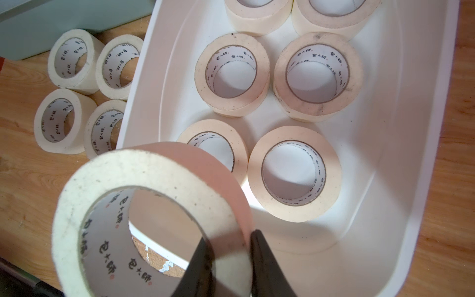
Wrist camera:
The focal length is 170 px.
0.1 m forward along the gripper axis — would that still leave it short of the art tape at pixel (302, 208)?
No.
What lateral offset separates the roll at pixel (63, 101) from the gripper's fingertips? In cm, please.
Left 32.2 cm.
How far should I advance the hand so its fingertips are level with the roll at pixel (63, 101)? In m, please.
0.249 m.
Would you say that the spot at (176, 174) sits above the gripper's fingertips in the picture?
Yes.
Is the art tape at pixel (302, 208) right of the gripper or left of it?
Right.
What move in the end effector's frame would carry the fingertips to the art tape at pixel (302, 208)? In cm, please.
Right 7.7 cm, down 5.5 cm, forward 7.7 cm.
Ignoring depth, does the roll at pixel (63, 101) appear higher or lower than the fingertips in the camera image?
Higher.
